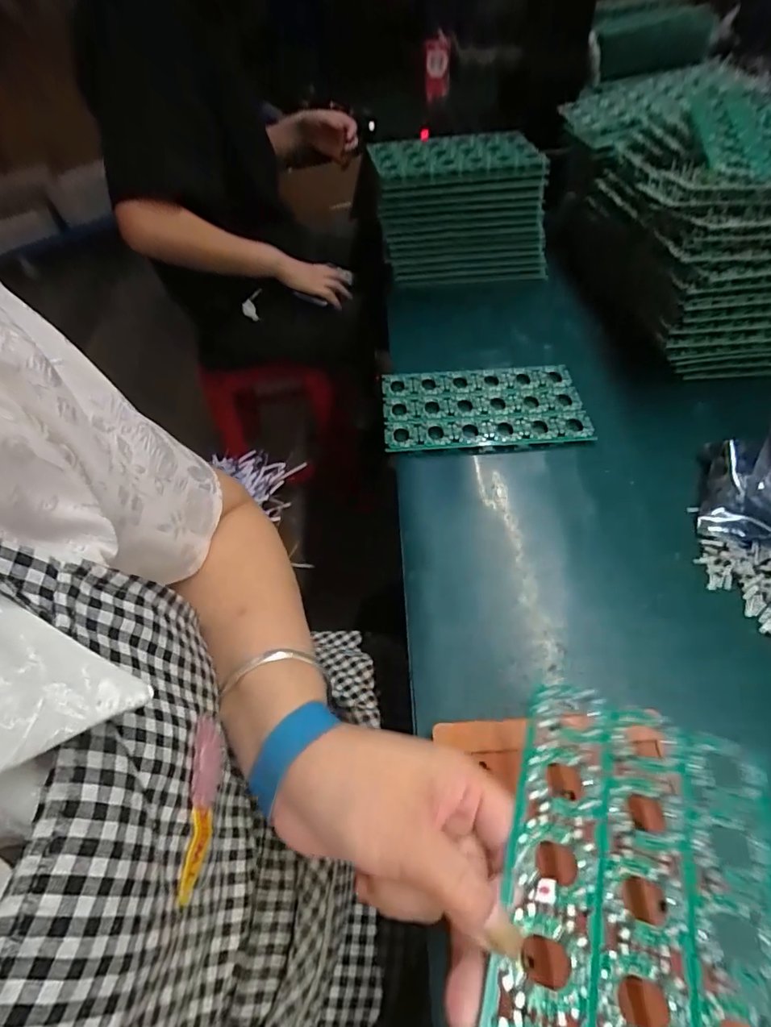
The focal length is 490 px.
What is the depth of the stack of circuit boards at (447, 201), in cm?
68.2
